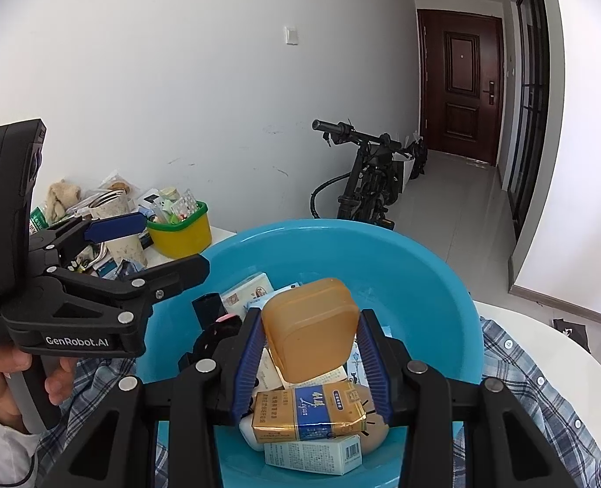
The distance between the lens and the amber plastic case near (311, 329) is 105 millimeters.
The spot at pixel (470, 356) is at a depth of 182 millimeters.
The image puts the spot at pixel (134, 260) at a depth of 434 millimeters.
